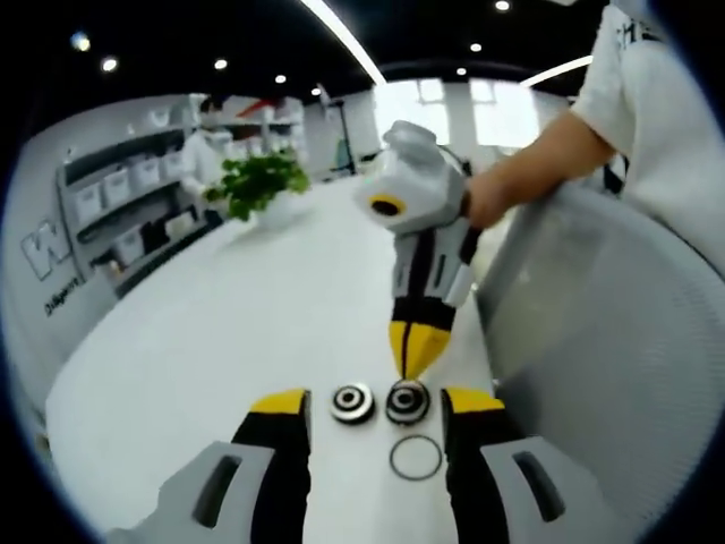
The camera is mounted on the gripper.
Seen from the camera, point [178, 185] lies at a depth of 198.9 centimeters.
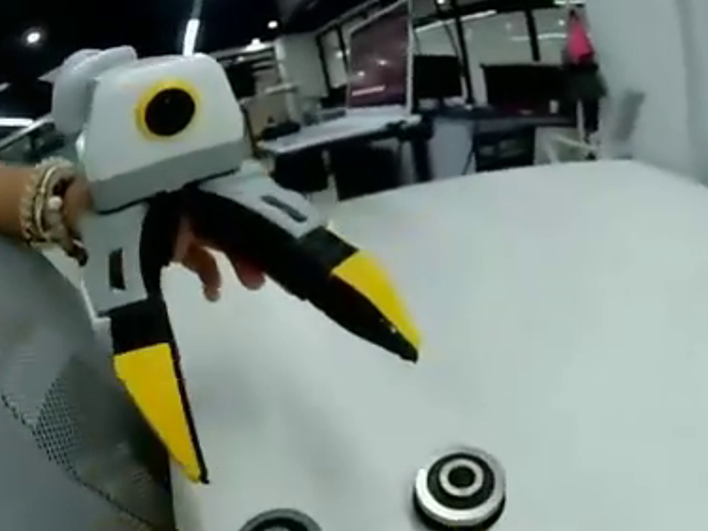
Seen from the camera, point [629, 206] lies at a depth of 54.1 centimeters.
